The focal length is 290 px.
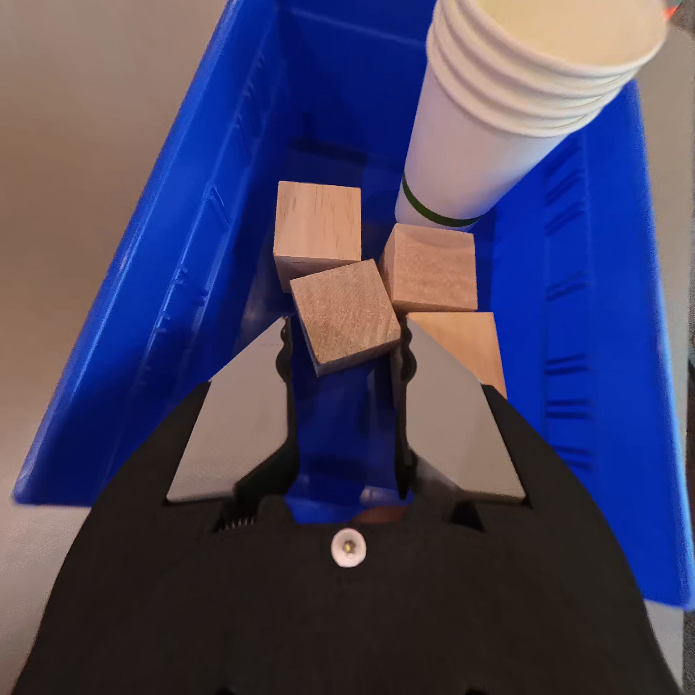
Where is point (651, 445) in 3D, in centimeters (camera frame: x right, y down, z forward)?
(11.9, 3.8, 11.4)

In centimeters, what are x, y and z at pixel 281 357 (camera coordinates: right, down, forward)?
(-2.4, 0.3, 10.5)

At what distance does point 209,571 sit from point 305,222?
165mm

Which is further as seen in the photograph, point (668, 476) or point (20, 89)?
point (20, 89)

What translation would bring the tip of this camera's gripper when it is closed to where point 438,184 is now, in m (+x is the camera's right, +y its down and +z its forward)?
(0.054, -0.082, 0.019)

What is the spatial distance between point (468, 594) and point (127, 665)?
1.88 inches

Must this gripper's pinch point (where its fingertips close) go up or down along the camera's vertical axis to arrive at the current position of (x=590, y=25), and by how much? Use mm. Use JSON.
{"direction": "up", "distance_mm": 110}

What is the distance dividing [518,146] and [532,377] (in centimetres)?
12.4

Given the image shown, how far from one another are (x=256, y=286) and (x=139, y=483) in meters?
0.17

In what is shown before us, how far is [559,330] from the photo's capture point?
166 mm

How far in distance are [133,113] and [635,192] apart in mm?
349

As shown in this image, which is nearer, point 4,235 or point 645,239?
point 645,239

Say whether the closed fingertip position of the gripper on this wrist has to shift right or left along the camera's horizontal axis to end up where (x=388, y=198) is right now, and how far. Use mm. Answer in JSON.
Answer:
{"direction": "right", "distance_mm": 35}

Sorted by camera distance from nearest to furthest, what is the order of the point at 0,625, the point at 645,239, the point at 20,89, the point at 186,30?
1. the point at 645,239
2. the point at 0,625
3. the point at 20,89
4. the point at 186,30

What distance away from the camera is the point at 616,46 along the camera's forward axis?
11.0cm

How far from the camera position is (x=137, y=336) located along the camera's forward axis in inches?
4.49

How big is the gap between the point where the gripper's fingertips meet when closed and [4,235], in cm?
25.2

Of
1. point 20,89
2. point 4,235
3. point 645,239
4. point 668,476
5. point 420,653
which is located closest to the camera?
point 420,653

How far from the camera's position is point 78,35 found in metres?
0.25

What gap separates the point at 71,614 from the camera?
4.5 cm

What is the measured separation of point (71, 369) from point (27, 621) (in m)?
0.17

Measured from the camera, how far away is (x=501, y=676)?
38mm

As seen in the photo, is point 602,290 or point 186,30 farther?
point 186,30

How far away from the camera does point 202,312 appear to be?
0.15m

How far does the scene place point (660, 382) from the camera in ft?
0.38

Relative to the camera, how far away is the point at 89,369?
97 mm

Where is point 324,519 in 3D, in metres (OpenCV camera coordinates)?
(-0.011, 0.079, 0.134)
